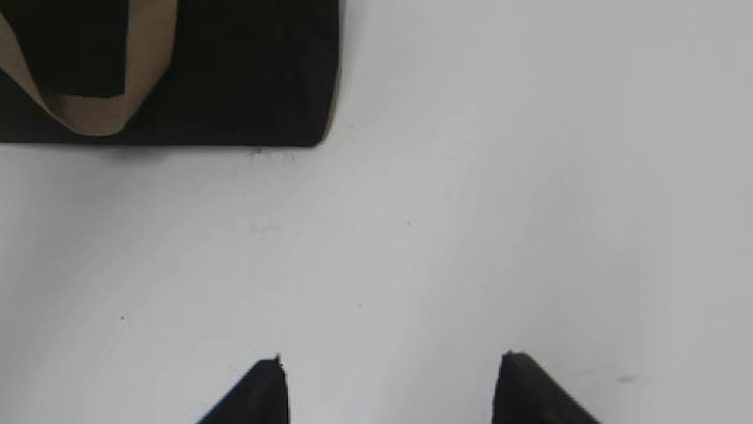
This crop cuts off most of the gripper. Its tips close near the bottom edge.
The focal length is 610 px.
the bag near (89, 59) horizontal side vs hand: Left.
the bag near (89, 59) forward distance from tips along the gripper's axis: 298 millimeters.
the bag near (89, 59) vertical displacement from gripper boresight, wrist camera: 39 millimeters up.
